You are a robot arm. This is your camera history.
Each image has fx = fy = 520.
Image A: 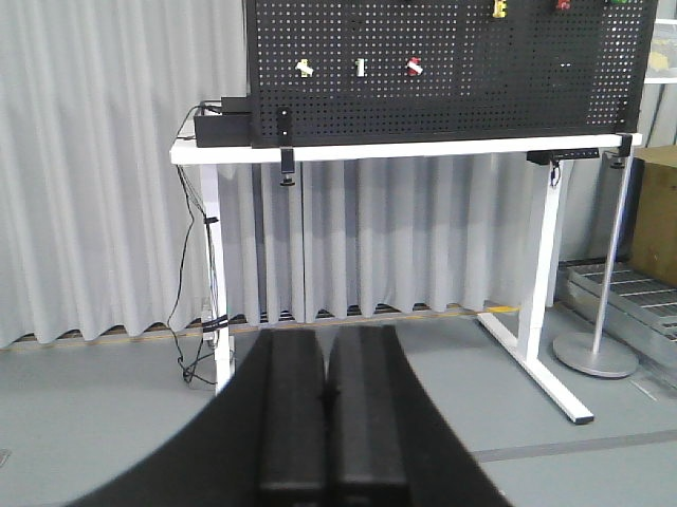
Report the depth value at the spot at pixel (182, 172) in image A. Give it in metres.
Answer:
1.74 metres
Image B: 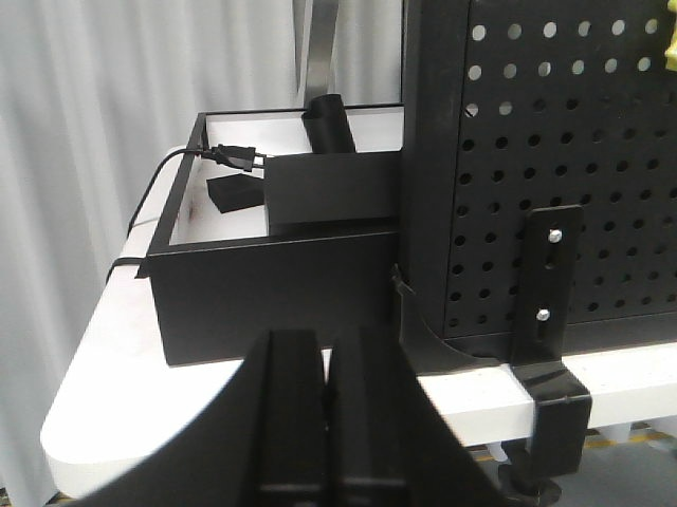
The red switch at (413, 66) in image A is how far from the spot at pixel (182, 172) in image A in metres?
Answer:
0.89 metres
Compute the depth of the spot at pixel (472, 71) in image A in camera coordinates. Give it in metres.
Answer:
1.22 metres
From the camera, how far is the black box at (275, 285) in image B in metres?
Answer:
0.29 metres
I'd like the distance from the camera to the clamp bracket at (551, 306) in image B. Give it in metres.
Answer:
0.28 metres
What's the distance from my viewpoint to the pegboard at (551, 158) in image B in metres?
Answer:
0.25 metres
